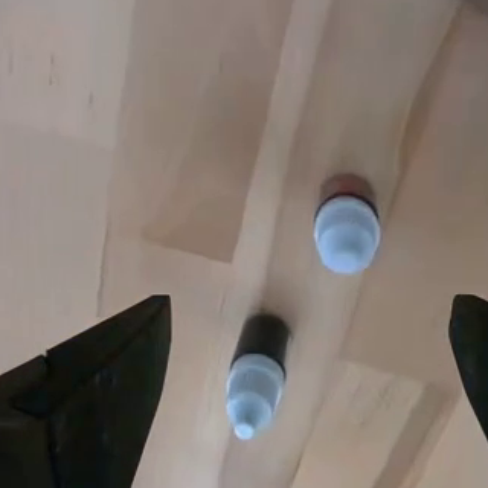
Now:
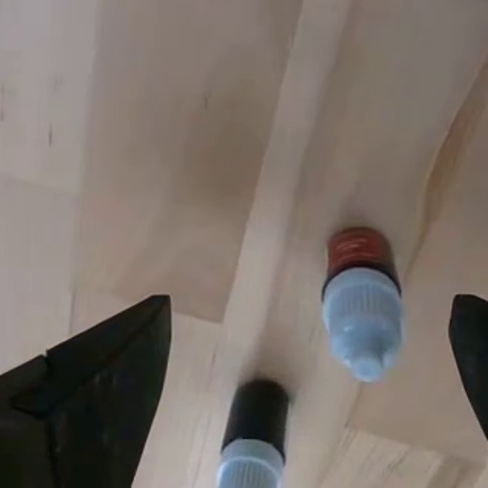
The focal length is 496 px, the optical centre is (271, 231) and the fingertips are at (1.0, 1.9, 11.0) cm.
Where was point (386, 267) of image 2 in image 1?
[368, 205]
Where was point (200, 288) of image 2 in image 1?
[213, 233]
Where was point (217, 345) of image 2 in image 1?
[228, 282]
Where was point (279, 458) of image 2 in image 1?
[280, 371]
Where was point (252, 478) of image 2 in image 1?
[257, 380]
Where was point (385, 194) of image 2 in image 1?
[367, 145]
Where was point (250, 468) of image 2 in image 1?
[255, 374]
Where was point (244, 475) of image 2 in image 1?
[250, 377]
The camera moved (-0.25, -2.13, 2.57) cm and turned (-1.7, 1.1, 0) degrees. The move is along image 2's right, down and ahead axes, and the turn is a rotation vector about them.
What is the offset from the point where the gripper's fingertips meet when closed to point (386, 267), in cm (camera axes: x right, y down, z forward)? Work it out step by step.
Match in image 1: (368, 205)
Lens distortion: small
With the camera's turn undone = (368, 205) rotated by (1.7, -1.1, 0) degrees = (358, 190)
Disparity in y = 190 - 267 = -77 px
Pixels from centre = 190 - 231 = -41 px
Depth = (focal length * move down - pixels from centre * move ahead) / disparity = (496 * (-2.13) - (-41) * 2.57) / (-77) = (-1056.48 - (-105.37)) / (-77) = -951.11 / (-77) = 12.4 cm
Right of the camera = (x - centre x) * depth / focal length = (386 - 271) * 12.4 / 496 = 2.9 cm
Down from the camera = (y - centre y) * depth / focal length = (267 - 231) * 12.4 / 496 = 0.9 cm
Offset = (right, down, depth) - fingertips = (2.9, 0.9, 12.4) - (1.0, 1.9, 11.0) = (1.9, -1.0, 1.4) cm
Is that point where the fingertips would close? no
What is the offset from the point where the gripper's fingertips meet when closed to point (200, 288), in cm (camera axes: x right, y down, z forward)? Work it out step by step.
Match in image 1: (213, 233)
Lens distortion: small
With the camera's turn undone = (213, 233) rotated by (1.7, -1.1, 0) degrees = (203, 218)
Disparity in y = 218 - 288 = -70 px
Pixels from centre = 218 - 231 = -13 px
Depth = (focal length * move down - pixels from centre * move ahead) / disparity = (496 * (-2.13) - (-13) * 2.57) / (-70) = (-1056.48 - (-33.41)) / (-70) = -1023.07 / (-70) = 14.6 cm
Right of the camera = (x - centre x) * depth / focal length = (200 - 271) * 14.6 / 496 = -2.1 cm
Down from the camera = (y - centre y) * depth / focal length = (288 - 231) * 14.6 / 496 = 1.7 cm
Offset = (right, down, depth) - fingertips = (-2.1, 1.7, 14.6) - (1.0, 1.9, 11.0) = (-3.1, -0.2, 3.6) cm
Is that point where the fingertips would close? no
